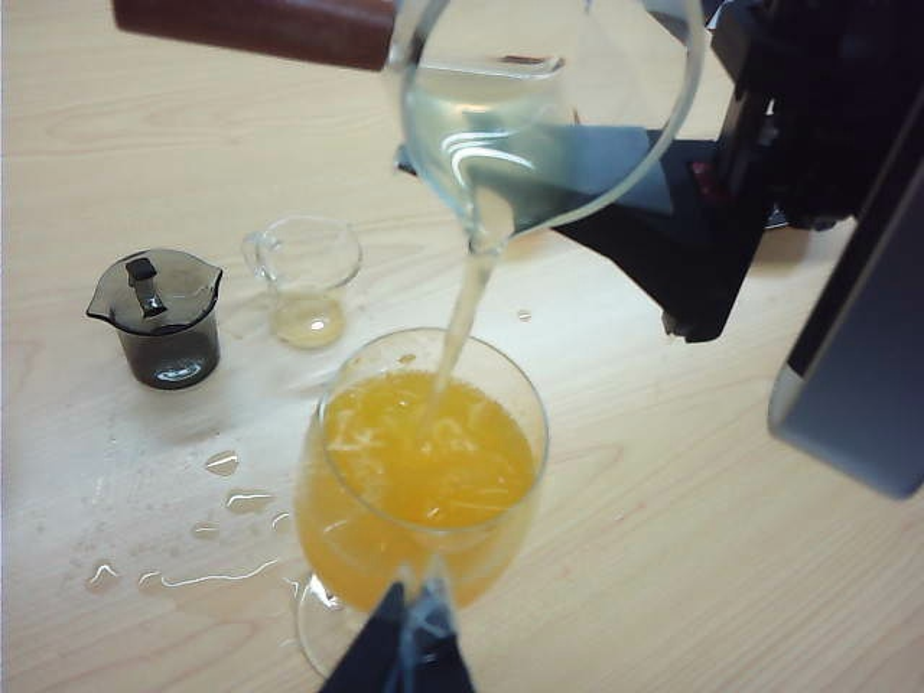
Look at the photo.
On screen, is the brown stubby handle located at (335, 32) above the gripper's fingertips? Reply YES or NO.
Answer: YES.
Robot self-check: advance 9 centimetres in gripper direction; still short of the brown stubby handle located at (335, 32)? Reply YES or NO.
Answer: NO
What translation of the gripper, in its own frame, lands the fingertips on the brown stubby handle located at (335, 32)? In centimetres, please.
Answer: Move 1.6 centimetres to the left, 7.2 centimetres up and 6.4 centimetres forward.
